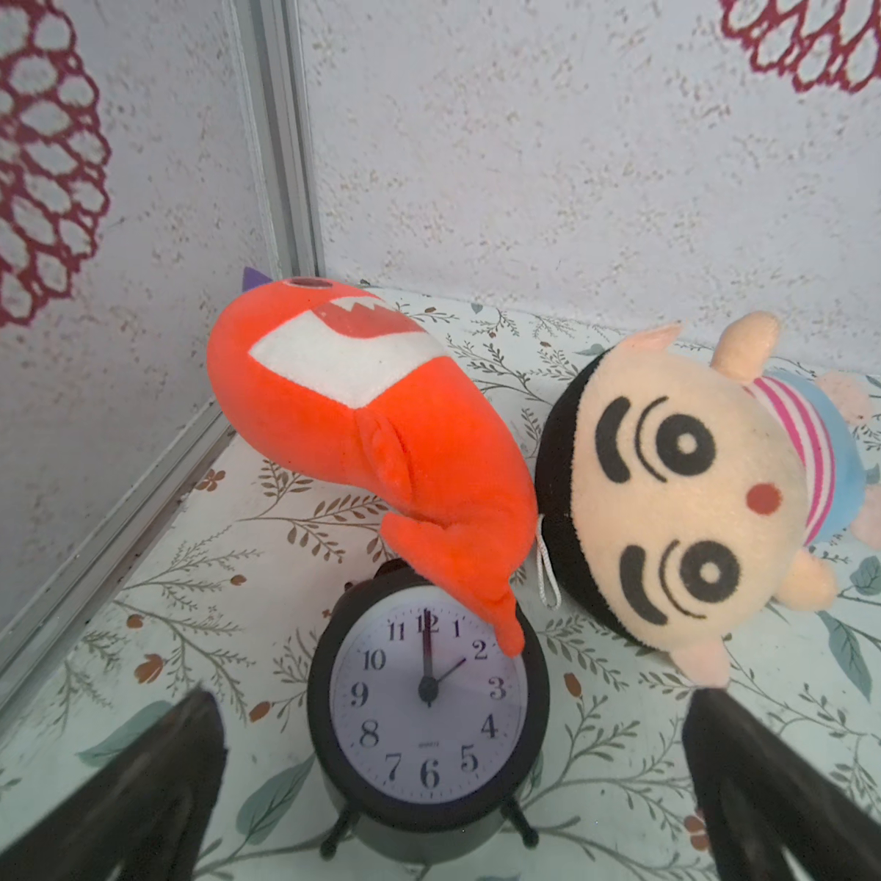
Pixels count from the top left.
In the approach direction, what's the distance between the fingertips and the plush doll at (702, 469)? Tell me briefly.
Roughly 83 millimetres.

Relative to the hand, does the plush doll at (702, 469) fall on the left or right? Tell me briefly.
Right for the plush doll at (702, 469).

